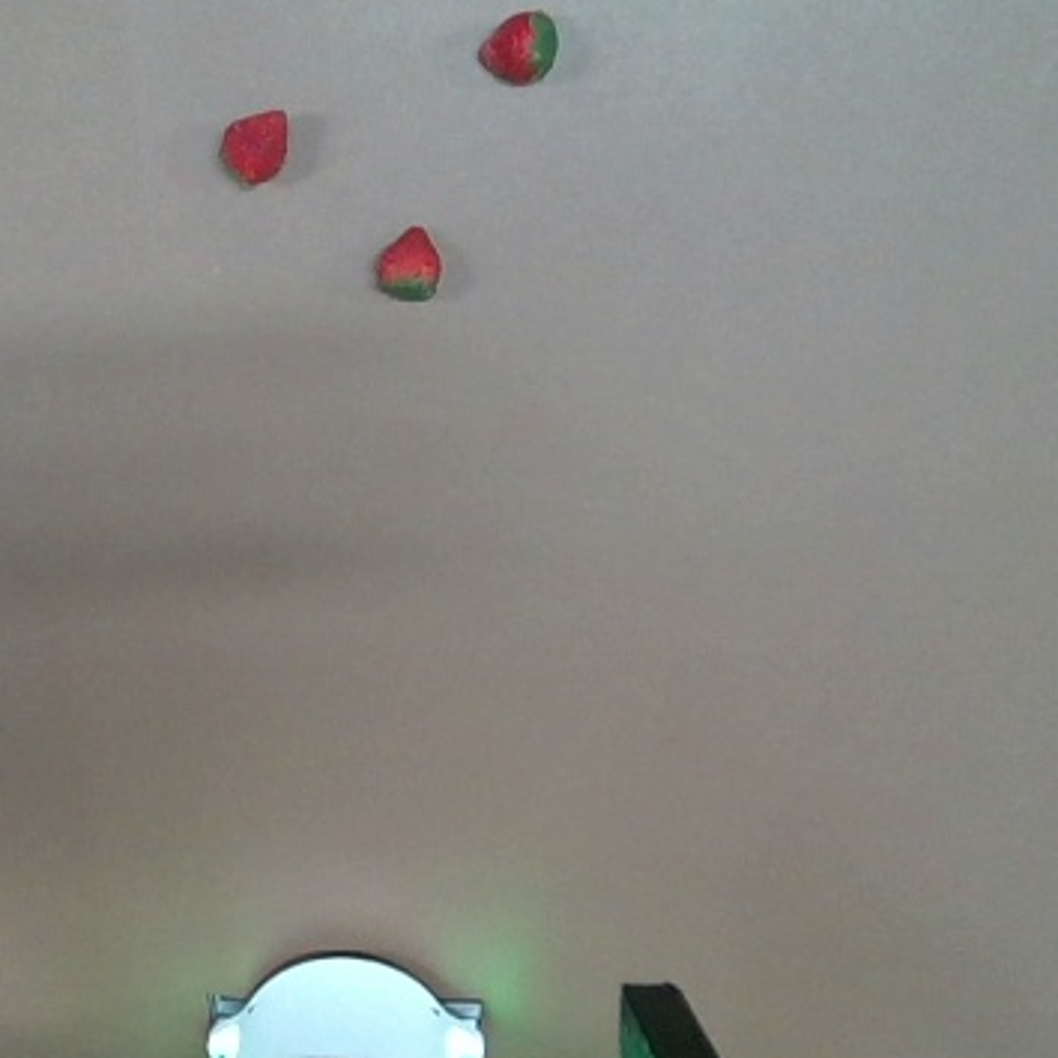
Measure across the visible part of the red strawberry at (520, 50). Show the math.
Real size ≈ 3.5 cm
Opposite edges: (497, 74), (552, 19)
Apparent size = √((552 − 497)² + (74 − 19)²) = 78 px
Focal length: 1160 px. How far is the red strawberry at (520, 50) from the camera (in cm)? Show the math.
Depth = focal length × real size ÷ apparent size = 1160 × 3.5 ÷ 78 = 52.1 cm
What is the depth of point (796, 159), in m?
0.580
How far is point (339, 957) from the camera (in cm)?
78.8
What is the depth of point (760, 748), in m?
0.708
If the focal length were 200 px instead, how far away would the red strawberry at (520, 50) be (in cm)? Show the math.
Depth = focal length × real size ÷ apparent size = 200 × 3.5 ÷ 78 = 9.0 cm
